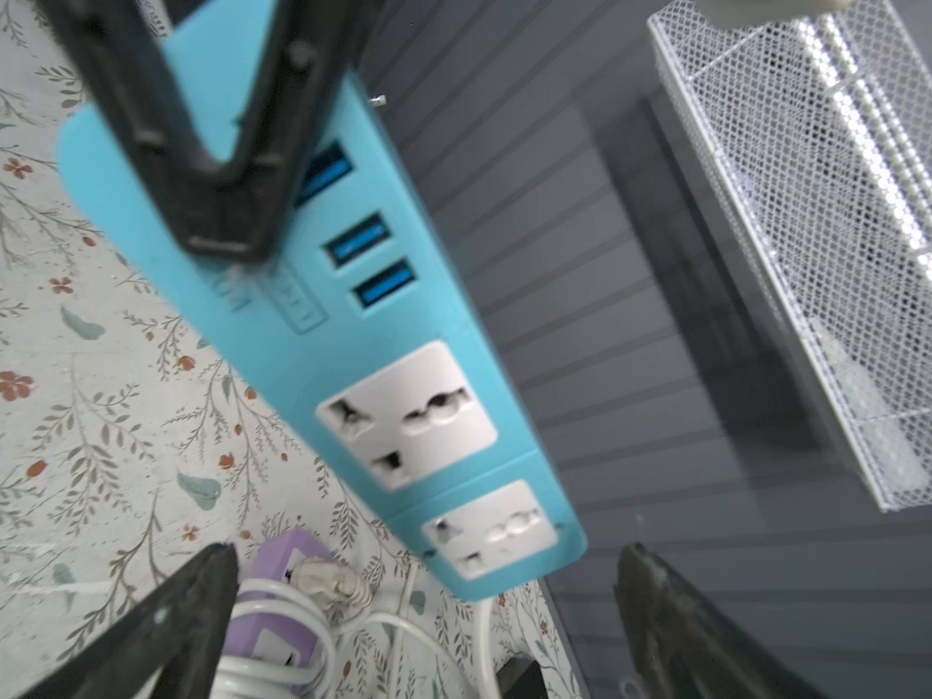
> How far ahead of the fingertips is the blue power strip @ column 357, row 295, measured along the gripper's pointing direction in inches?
Roughly 0.3 inches.
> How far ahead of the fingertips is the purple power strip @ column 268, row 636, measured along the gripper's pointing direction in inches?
Roughly 2.9 inches.
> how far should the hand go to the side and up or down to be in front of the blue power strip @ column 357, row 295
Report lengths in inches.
Left 0.6 inches / up 2.4 inches.
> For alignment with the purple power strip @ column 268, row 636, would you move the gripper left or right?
Left.
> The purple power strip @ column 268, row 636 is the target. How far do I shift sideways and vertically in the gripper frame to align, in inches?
Left 3.9 inches / down 6.6 inches.
